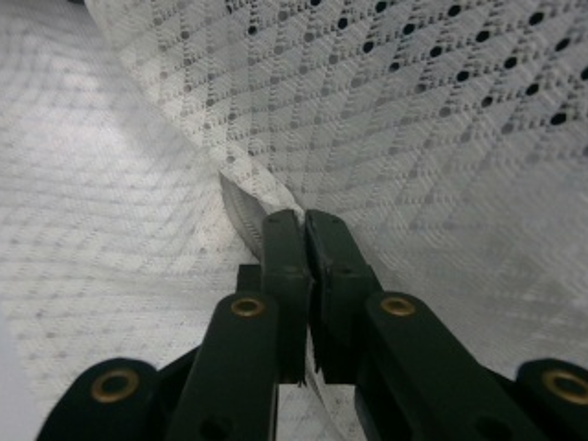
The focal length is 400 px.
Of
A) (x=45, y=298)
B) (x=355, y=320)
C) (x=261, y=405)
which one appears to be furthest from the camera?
(x=45, y=298)

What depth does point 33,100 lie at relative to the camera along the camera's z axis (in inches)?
5.52

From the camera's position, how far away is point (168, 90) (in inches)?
4.94

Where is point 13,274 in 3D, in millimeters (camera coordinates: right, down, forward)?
(-96, 19, 129)

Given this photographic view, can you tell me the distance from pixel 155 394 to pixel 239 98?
3.50 inches

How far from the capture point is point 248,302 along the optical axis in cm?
7.2

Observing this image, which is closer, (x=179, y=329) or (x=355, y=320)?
(x=355, y=320)

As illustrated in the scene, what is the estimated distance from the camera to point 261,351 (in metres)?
0.061

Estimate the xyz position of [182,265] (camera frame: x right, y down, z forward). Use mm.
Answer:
(-40, 16, 140)

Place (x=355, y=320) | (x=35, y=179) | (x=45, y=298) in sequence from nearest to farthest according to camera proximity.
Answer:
(x=355, y=320), (x=45, y=298), (x=35, y=179)

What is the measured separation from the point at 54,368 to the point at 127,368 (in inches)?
2.64

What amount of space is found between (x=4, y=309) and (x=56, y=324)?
0.098ft

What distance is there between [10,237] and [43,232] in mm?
10

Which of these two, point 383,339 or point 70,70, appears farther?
point 70,70

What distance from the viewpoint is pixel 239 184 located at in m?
0.139

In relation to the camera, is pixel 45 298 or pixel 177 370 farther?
pixel 45 298

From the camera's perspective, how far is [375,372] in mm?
70

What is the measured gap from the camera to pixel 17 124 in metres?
0.138

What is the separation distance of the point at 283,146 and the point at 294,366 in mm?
72

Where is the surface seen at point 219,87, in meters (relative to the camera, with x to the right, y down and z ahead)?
(-0.023, -0.040, 0.119)

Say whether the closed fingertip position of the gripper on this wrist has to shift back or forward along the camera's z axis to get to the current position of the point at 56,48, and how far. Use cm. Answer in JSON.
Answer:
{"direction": "forward", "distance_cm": 2.9}

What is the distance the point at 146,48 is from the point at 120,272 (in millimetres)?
73

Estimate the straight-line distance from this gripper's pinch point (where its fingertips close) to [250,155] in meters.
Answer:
0.039

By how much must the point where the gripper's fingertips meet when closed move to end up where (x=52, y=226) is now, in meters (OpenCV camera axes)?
(-0.088, -0.004, 0.025)

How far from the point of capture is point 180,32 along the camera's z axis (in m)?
0.112

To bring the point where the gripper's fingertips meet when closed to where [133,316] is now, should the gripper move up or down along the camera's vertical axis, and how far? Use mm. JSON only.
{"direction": "down", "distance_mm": 24}

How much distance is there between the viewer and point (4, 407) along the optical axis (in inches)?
4.73
